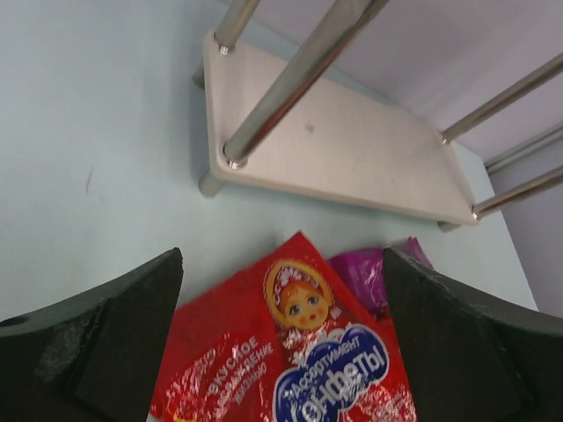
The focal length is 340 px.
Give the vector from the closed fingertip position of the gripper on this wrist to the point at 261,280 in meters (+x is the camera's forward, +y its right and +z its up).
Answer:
(0.157, -0.015, -0.042)

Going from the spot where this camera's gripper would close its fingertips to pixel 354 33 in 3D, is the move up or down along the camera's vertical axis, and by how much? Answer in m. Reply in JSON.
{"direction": "up", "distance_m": 0.136}

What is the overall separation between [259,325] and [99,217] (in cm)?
17.1

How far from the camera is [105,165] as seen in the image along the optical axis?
1.068ft

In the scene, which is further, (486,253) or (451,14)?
(486,253)

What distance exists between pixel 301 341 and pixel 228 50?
33.0 centimetres

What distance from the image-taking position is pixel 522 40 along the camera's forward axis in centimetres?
59.2

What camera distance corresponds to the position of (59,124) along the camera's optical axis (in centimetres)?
31.8

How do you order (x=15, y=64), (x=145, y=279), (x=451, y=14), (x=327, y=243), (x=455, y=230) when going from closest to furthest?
(x=145, y=279), (x=15, y=64), (x=327, y=243), (x=451, y=14), (x=455, y=230)

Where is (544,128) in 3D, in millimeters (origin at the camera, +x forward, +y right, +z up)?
(801, 638, 205)

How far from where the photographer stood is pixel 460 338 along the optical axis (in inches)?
3.19

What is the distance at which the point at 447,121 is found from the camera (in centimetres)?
76.7

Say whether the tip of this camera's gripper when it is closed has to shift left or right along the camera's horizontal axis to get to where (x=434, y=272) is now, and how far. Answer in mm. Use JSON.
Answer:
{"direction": "right", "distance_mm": 52}

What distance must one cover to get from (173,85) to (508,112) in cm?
73.7

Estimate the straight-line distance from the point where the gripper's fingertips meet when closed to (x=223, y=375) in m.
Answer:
0.158

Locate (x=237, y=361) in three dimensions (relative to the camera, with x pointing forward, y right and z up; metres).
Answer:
(0.264, -0.034, -0.116)

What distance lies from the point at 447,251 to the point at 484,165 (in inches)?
18.41

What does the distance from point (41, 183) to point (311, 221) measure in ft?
0.965

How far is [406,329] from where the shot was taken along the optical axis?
11.7 centimetres

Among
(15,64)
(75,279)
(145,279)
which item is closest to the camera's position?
(145,279)

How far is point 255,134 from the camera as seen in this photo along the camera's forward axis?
298 mm

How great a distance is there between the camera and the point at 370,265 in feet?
1.269

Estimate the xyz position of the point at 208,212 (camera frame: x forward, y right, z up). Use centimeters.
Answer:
(36.6, -7.8, 0.2)

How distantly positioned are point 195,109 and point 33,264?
246 mm

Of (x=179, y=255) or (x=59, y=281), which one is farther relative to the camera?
(x=59, y=281)

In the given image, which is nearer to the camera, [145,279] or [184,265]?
[145,279]

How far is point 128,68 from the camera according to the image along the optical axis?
38.9cm
